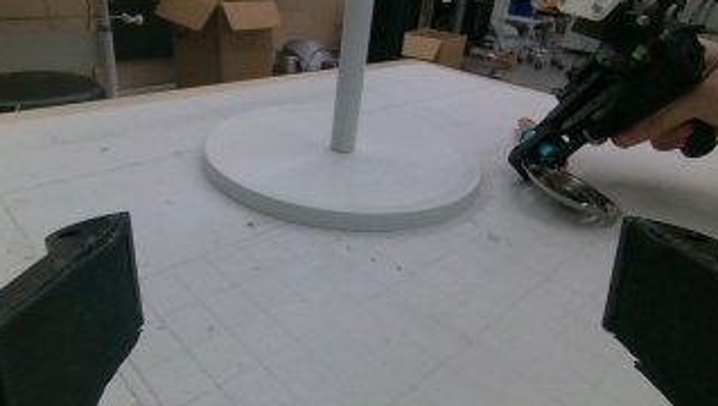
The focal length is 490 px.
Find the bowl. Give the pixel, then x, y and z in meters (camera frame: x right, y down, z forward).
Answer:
(574, 192), at (0.151, -0.007, 0.356)

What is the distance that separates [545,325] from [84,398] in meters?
0.220

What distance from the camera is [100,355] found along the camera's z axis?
7.0 centimetres

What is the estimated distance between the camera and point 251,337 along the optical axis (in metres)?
0.208

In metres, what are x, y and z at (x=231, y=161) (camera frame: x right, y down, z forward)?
(-0.090, -0.029, 0.341)

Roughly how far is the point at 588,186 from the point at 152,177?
0.313 m

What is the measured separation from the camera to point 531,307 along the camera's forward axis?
25.5 centimetres

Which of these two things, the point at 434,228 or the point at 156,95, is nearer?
the point at 434,228

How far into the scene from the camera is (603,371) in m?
0.220

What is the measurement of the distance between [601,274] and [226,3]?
2.052m

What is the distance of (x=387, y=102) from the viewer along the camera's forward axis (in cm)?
58.6

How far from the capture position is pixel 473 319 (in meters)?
0.241

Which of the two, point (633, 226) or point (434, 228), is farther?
point (434, 228)

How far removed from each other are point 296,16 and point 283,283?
296.8 cm

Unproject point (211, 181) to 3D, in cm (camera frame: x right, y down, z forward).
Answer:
(-10.5, -1.5, 34.0)

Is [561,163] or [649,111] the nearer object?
[649,111]

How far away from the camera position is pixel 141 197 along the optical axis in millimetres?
308

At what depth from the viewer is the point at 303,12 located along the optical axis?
2.972 meters
